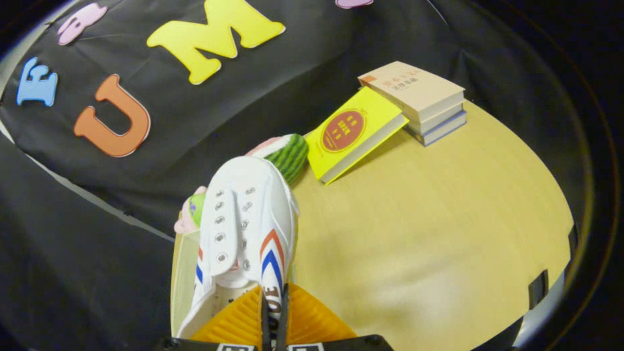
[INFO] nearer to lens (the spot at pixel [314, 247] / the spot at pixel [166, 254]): spot at pixel [314, 247]
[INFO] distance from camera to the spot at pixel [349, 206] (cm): 48.6
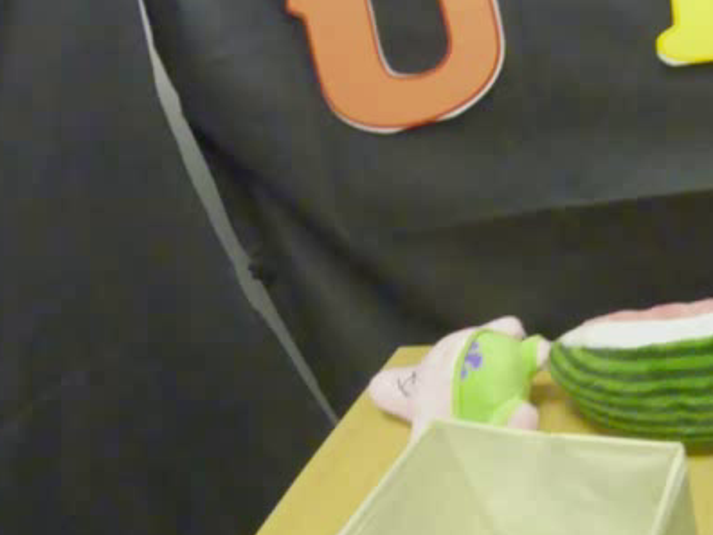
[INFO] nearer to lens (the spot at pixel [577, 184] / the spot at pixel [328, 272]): spot at pixel [577, 184]
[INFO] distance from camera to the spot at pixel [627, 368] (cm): 43.9
